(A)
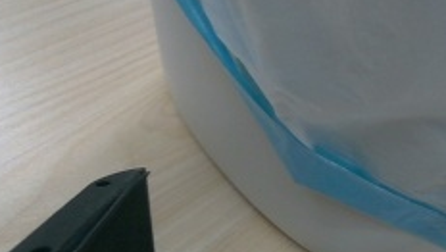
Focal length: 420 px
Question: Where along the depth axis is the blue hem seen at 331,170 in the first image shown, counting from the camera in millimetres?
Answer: 102

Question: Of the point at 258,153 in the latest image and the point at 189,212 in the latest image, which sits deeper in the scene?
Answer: point at 189,212 in the latest image

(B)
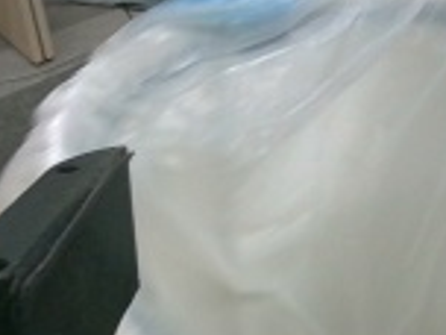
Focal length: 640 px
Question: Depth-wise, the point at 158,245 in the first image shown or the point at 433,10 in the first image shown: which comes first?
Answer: point at 433,10 in the first image shown

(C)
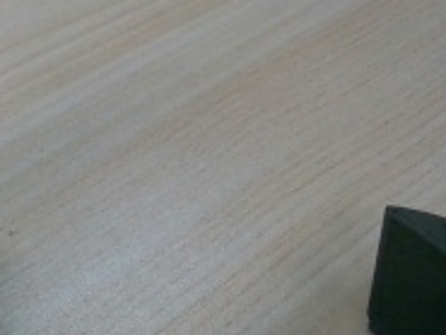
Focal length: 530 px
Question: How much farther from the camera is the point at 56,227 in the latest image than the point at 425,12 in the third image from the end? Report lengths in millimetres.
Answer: 38

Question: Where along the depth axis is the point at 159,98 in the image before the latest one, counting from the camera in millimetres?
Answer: 205

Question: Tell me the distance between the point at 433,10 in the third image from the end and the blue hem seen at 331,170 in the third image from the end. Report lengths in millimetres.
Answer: 46

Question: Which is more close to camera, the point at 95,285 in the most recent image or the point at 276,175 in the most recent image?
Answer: point at 95,285 in the most recent image

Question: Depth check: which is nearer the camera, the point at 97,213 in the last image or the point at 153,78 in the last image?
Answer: point at 97,213 in the last image

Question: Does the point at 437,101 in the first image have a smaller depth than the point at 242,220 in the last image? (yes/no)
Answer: Yes.

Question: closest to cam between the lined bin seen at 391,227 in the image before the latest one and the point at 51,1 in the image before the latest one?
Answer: lined bin seen at 391,227 in the image before the latest one

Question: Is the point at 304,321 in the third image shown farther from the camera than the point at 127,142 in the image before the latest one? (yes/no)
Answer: No.

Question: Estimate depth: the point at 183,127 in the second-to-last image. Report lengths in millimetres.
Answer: 213

